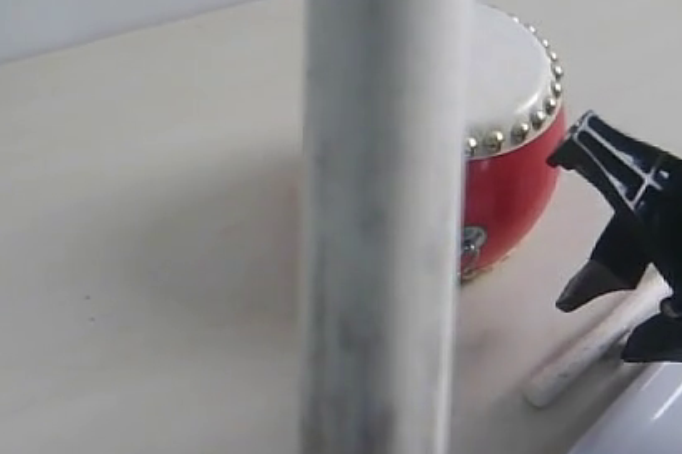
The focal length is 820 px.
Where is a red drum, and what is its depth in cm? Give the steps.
Location: (514, 70)
Endpoints: (509, 252), (521, 21)
Size in pixels = sqrt((521 - 509)**2 + (252 - 21)**2) = 231 px
Physical size ~ 11.4 cm
Depth = focal length * physical size / size in pixels = 820 * 11.4 / 231 = 40.5 cm
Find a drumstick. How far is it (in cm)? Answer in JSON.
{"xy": [559, 373], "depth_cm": 40.9}
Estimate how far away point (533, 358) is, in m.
0.418
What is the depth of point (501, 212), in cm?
39.5
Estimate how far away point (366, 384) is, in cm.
6.7
